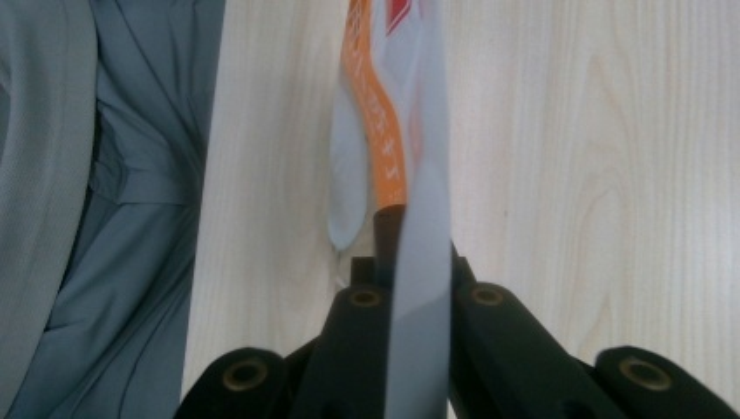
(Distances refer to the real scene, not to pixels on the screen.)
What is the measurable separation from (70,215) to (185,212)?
0.257 feet

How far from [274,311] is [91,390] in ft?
0.62

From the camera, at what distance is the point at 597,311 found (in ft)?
0.80

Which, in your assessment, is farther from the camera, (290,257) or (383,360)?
(290,257)

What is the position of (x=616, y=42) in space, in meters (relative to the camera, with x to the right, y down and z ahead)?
(0.165, -0.111, 0.251)

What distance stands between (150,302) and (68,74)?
177 millimetres

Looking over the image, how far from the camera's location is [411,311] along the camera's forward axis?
2.91 inches

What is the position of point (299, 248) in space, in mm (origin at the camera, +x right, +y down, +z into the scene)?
(-44, 25, 238)

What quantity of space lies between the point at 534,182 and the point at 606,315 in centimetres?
9.8

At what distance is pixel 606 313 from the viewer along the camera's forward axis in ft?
0.80

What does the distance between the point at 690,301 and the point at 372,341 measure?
282mm

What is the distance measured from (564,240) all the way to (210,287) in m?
0.23

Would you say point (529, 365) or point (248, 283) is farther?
point (248, 283)

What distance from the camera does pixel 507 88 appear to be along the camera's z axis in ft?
0.81

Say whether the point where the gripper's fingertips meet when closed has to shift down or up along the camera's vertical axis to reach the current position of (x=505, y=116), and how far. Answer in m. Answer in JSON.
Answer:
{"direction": "up", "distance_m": 0.067}

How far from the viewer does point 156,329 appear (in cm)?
29.8

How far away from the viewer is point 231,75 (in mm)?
240

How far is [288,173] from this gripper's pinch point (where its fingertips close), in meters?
0.14

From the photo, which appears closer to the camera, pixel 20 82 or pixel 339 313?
pixel 339 313

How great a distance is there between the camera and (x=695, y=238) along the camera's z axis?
249 mm

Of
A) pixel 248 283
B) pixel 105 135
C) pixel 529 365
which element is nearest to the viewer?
pixel 529 365

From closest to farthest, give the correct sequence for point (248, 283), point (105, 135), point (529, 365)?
point (529, 365)
point (248, 283)
point (105, 135)

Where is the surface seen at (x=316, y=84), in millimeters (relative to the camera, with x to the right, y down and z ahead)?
(-34, -80, 243)

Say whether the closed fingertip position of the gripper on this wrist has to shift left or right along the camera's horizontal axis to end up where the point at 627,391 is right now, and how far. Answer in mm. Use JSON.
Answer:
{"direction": "right", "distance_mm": 27}

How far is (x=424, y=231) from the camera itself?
8.2 centimetres

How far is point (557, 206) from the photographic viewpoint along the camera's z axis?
0.25m

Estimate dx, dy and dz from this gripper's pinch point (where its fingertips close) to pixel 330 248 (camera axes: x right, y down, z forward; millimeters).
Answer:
(-33, 18, 126)
